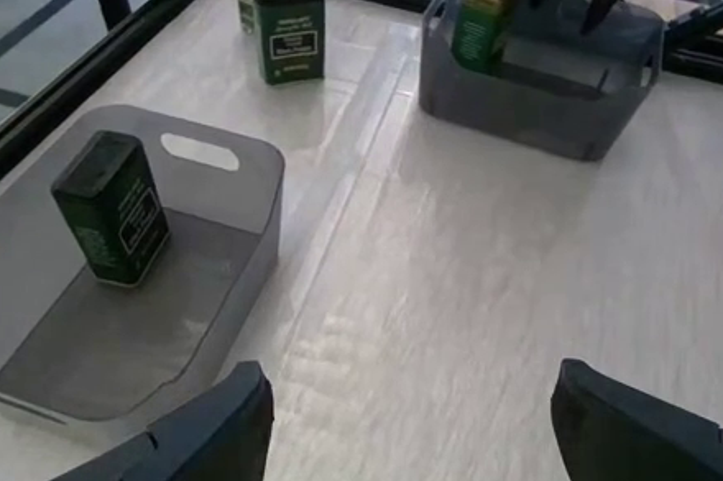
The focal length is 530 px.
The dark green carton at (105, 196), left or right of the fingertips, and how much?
16.9 centimeters left
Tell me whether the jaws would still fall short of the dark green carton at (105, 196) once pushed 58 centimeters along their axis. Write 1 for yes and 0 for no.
0
